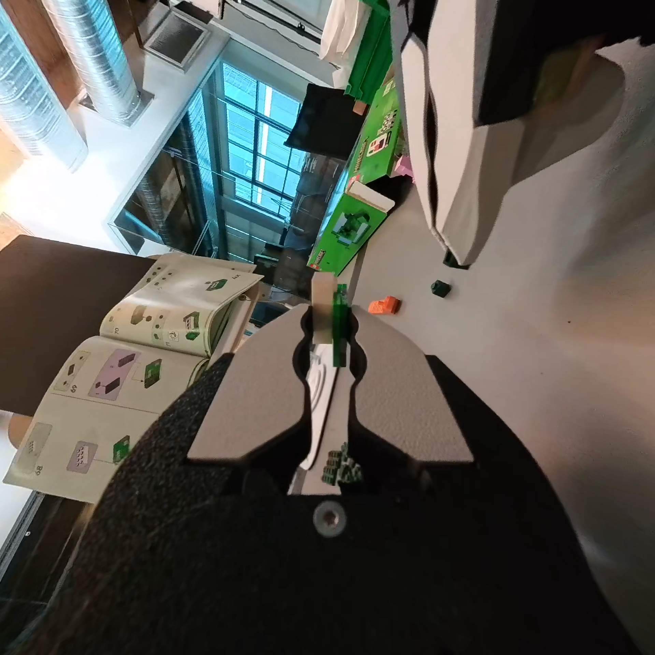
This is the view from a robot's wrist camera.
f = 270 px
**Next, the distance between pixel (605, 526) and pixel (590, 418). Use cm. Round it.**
3

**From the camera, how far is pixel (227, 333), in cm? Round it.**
41

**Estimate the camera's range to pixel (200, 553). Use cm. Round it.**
5

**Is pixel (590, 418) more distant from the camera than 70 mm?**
Yes.

